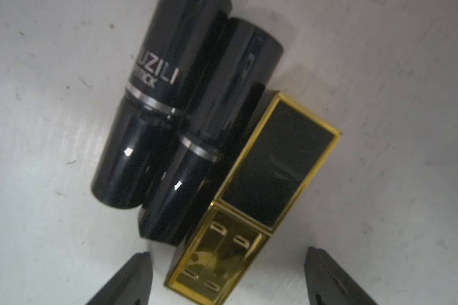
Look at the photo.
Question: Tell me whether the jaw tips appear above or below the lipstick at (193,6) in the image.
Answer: below

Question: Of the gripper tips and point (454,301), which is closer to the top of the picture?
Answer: the gripper tips

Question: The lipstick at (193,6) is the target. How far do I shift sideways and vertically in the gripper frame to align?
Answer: left: 11 mm, up: 92 mm

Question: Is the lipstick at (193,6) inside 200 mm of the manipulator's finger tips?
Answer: yep

